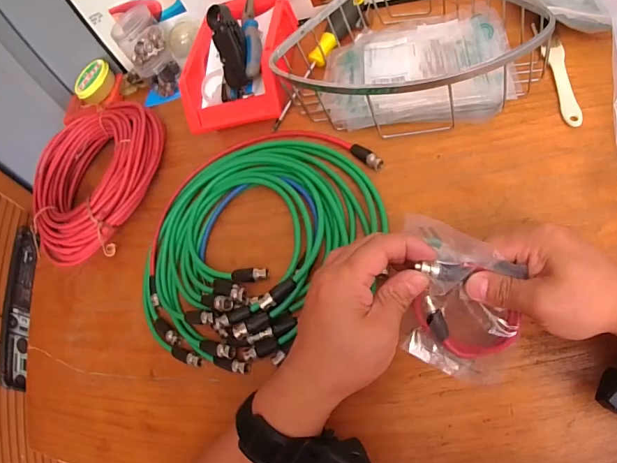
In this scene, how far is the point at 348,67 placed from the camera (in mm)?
464

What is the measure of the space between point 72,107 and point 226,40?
0.403 m

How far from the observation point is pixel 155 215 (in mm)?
528

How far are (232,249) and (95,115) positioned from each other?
1.047ft

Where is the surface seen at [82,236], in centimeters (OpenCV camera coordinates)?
(-29.4, 1.3, 49.7)

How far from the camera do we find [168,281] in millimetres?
464

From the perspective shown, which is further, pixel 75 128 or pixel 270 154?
pixel 75 128

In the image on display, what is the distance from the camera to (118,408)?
0.448m

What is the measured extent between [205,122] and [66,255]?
0.279 meters

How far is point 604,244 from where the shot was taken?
0.315m

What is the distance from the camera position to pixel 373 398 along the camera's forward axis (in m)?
0.348

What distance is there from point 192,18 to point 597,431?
0.666 m

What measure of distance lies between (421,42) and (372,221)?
0.714 feet

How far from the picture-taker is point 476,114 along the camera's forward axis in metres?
0.399

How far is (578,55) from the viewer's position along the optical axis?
0.387 m

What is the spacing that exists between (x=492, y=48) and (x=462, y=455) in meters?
0.404

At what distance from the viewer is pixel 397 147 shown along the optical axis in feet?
1.398

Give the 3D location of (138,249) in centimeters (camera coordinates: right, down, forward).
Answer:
(-21.9, 2.6, 51.8)

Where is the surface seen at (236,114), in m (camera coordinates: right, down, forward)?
(-0.087, -0.132, 0.485)
